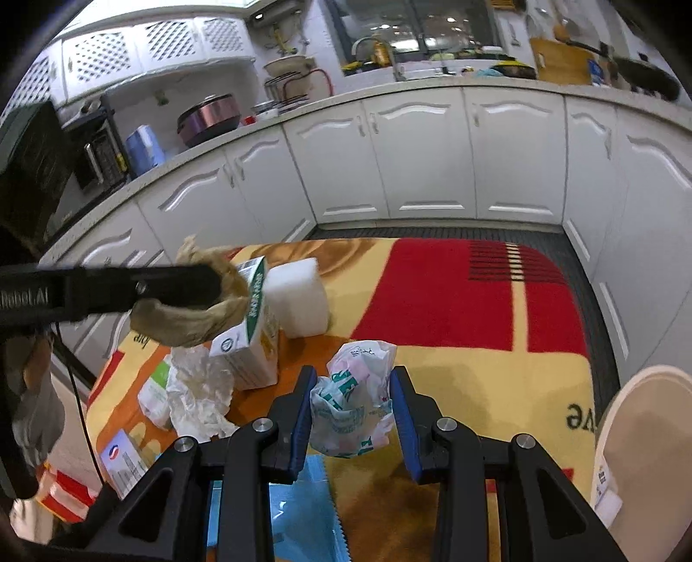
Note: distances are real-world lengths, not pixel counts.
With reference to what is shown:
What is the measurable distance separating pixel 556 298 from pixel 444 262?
119 millimetres

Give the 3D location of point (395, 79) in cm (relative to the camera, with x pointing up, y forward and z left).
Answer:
(134.2, 113.0, -28.4)

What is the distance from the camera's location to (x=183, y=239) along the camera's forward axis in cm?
79.7

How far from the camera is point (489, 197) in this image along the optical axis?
3.526ft

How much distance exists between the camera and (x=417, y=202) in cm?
126.0

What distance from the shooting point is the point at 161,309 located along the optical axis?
3.62 inches

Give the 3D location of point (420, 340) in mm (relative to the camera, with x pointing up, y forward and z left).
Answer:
(-26, 194, -55)

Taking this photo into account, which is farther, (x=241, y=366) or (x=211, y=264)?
(x=241, y=366)

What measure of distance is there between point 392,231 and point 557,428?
1.369m

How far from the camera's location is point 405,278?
25.2cm

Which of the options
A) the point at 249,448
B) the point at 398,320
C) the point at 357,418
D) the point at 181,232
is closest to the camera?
the point at 249,448

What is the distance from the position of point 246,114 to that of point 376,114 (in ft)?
3.160

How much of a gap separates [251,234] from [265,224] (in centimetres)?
10.7

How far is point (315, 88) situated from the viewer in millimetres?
1384

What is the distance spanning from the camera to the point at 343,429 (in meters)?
0.105

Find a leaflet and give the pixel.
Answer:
(123,463)

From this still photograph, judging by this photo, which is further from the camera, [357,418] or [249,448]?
[357,418]

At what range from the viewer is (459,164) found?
1.023m
